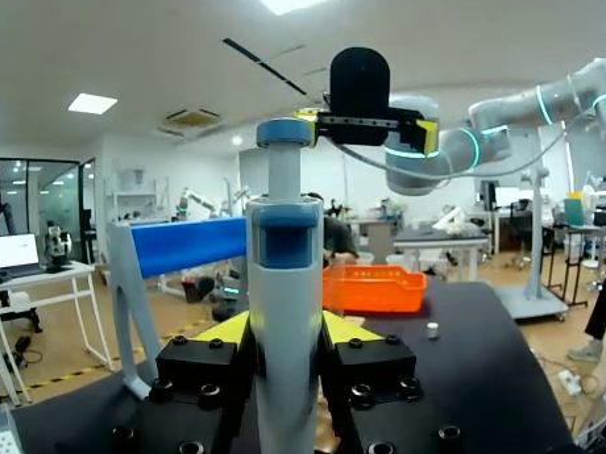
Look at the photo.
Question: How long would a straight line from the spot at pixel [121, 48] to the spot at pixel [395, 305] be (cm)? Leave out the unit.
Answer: 287.4

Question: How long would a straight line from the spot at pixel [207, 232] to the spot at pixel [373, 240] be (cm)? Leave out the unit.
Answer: 389.0

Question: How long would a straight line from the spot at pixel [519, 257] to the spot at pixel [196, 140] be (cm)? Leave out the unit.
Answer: 612.3

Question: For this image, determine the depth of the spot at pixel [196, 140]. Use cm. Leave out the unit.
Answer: 497.4

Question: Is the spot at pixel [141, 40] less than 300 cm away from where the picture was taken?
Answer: yes

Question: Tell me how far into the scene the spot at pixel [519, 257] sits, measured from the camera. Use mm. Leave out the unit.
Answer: 3448

